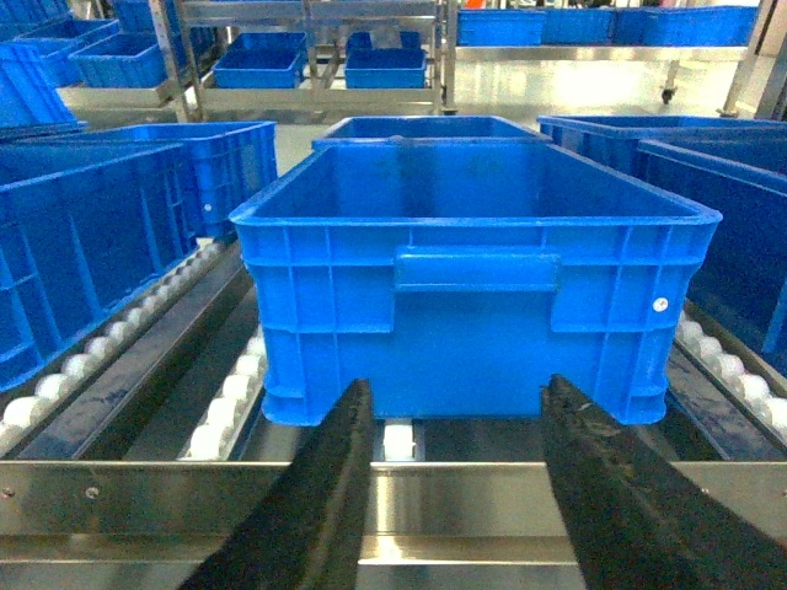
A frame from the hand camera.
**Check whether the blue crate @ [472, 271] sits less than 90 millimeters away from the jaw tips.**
Nope.

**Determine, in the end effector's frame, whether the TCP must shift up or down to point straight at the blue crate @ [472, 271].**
Down.

